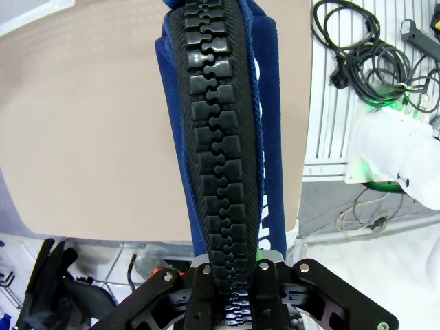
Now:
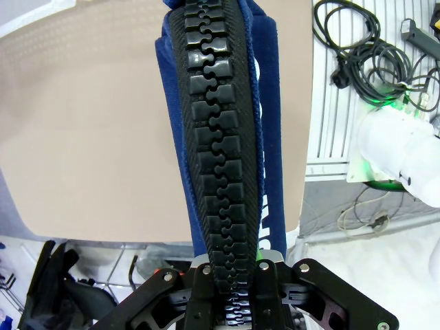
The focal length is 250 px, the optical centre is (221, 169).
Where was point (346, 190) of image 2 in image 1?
[346, 190]
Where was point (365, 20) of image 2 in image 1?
[365, 20]
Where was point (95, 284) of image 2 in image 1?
[93, 283]
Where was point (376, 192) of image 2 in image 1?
[375, 193]
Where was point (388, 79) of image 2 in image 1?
[387, 80]
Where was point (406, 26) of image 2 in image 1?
[406, 27]
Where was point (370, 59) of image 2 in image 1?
[370, 60]
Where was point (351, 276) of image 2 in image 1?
[350, 276]
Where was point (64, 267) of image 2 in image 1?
[63, 265]
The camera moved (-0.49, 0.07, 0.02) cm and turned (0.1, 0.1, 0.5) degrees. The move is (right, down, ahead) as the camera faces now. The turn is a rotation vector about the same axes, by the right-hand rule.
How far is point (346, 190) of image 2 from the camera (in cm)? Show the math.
In image 1: (346, 190)
Lens distortion: too large to triangulate
Depth ≈ 153.6 cm
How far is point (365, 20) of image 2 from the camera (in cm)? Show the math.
In image 1: (365, 20)
Lens distortion: too large to triangulate
Depth ≈ 39.4 cm
